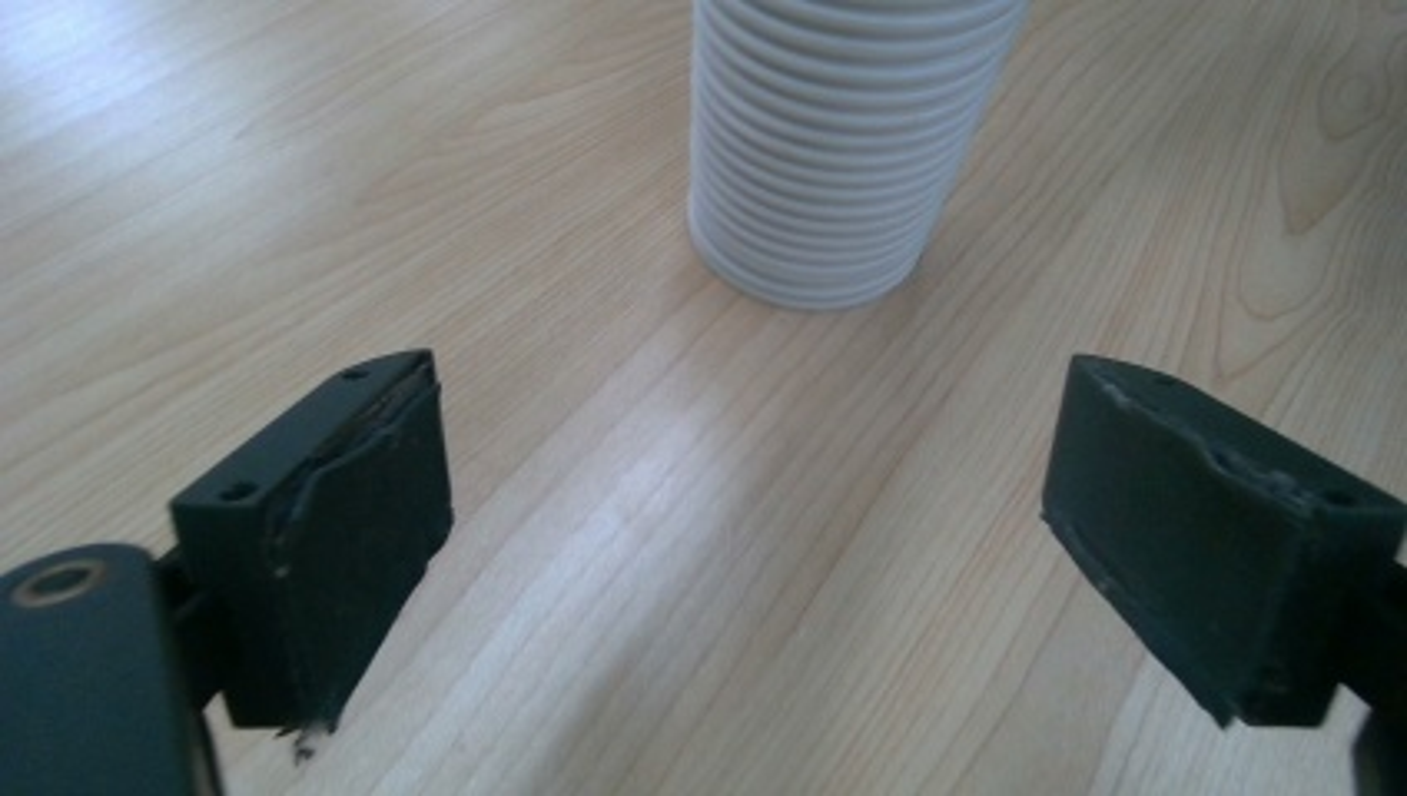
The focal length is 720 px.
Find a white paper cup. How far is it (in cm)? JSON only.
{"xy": [841, 87], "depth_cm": 15.2}
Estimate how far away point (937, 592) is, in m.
0.165
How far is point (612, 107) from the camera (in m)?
0.248
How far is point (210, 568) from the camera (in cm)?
6.5
